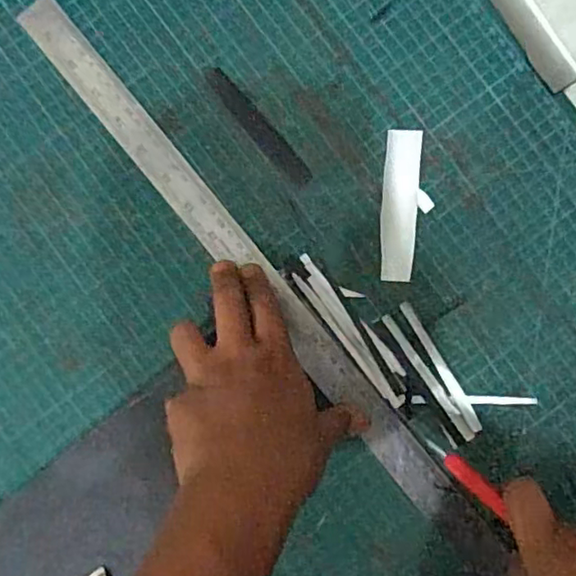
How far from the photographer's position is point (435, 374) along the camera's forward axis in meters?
0.401

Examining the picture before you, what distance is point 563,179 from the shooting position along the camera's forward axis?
1.284 feet

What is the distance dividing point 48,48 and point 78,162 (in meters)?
0.080

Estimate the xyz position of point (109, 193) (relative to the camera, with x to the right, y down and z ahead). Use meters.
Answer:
(-0.122, -0.065, 0.411)

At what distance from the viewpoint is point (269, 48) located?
1.314 ft

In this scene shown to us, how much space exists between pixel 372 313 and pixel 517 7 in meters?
0.233

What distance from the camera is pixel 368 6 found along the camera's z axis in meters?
0.396

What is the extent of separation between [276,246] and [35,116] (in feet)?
0.612

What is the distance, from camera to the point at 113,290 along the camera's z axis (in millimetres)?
413

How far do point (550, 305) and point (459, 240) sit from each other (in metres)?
0.076

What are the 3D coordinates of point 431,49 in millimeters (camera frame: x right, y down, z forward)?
(98, -163, 394)

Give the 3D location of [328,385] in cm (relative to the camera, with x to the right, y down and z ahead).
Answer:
(2.7, 6.4, 40.0)

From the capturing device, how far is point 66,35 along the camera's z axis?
40.6cm

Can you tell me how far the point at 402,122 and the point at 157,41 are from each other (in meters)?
0.177

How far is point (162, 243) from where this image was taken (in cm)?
40.9

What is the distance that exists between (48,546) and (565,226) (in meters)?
0.408

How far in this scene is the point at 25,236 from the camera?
413 mm

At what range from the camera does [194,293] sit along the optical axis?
0.407m
